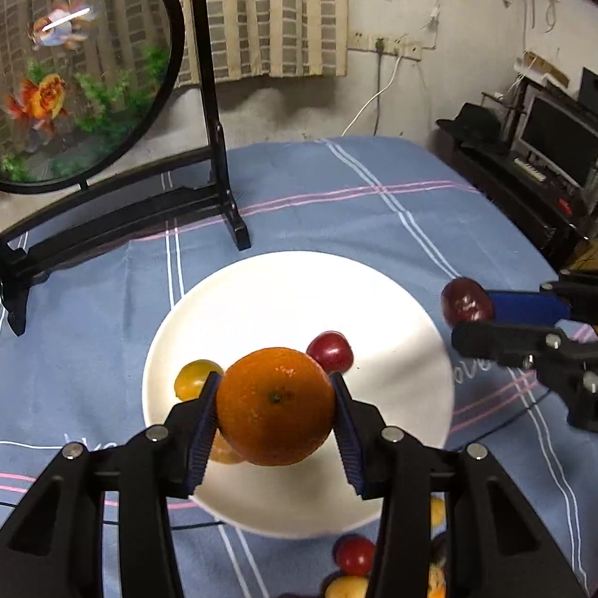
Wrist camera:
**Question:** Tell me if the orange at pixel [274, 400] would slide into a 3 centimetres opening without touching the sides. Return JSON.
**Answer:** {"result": false}

